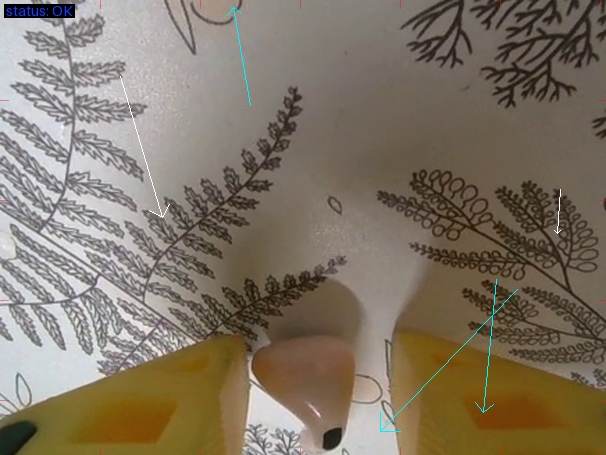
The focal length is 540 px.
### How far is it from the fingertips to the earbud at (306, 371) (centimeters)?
0.5

